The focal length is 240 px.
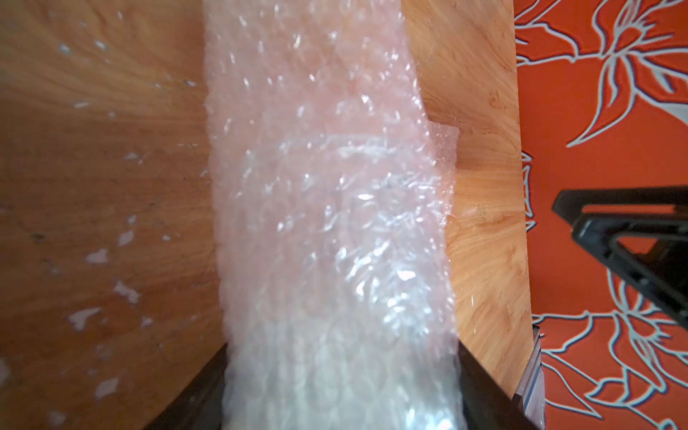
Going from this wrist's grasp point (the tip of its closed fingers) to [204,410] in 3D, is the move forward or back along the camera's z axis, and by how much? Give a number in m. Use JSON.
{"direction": "back", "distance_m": 0.030}

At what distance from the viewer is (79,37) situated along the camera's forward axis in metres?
0.075

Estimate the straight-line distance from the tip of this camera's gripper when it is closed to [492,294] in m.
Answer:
0.307

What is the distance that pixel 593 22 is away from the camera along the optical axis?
1.480ft

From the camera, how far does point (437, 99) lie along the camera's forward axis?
238mm

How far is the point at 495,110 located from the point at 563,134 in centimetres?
25.6

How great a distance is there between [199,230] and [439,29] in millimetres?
281

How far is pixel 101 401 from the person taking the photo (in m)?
0.075

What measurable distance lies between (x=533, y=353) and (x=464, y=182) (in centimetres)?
44.0

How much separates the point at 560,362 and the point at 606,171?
385 mm

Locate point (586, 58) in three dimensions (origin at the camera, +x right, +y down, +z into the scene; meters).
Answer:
(0.459, -0.270, 0.462)

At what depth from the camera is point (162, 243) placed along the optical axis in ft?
0.285

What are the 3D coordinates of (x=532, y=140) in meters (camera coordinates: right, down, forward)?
(0.407, -0.139, 0.532)

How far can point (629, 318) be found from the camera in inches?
17.44

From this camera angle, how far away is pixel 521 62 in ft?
1.752

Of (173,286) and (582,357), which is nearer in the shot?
(173,286)

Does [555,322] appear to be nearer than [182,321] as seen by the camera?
No

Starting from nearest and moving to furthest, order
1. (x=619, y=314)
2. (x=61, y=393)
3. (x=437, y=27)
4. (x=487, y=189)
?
(x=61, y=393) < (x=437, y=27) < (x=487, y=189) < (x=619, y=314)

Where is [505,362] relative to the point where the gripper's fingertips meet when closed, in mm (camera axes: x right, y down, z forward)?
(231, 162, 257)

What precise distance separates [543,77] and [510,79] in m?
0.152

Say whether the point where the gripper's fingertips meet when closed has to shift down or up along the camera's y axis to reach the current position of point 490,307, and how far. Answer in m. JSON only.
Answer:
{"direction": "down", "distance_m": 0.073}

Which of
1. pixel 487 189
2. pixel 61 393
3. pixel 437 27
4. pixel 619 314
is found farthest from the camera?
pixel 619 314

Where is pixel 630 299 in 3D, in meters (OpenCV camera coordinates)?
(0.517, 0.157, 0.440)

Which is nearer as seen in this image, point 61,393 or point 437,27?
point 61,393

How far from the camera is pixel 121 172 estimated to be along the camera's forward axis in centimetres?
8.0

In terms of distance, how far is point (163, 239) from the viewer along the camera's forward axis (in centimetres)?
8.7
